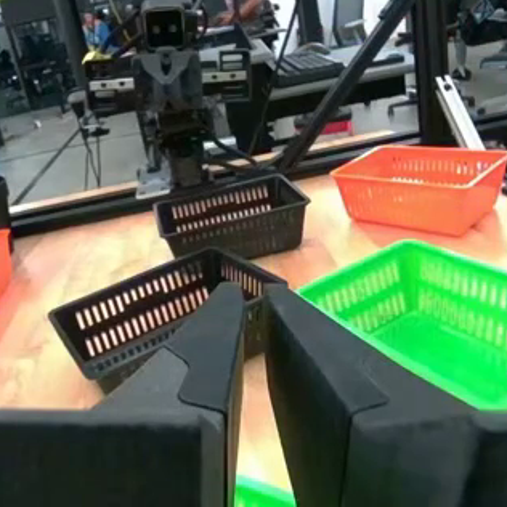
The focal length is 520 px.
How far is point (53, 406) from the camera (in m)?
0.389
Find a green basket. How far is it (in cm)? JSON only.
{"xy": [494, 336], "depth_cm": 34.5}
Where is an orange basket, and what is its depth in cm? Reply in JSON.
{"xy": [413, 186], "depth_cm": 51.9}
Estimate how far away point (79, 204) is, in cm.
81.2
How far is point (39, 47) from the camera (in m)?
4.621
